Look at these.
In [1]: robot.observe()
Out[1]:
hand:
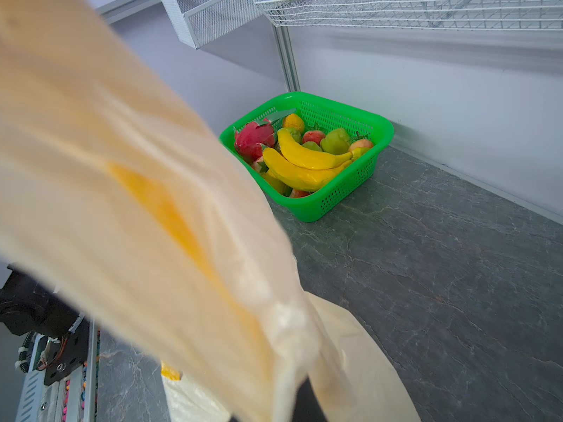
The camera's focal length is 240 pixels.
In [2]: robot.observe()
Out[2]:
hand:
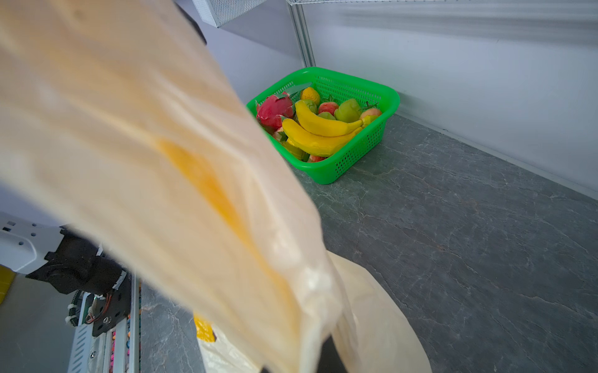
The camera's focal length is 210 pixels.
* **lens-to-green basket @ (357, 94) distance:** 20 in
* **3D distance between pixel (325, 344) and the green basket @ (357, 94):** 21 in
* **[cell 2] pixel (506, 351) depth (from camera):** 9 in
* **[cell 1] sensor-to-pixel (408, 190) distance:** 18 in
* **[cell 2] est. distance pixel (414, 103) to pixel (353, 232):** 14 in
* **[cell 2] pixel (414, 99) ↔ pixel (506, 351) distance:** 18 in
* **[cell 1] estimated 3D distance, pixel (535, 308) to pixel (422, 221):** 6 in
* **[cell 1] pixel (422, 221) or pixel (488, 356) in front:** pixel (488, 356)
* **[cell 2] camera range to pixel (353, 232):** 15 in
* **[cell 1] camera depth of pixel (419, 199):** 17 in
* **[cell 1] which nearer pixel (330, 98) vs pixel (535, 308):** pixel (535, 308)
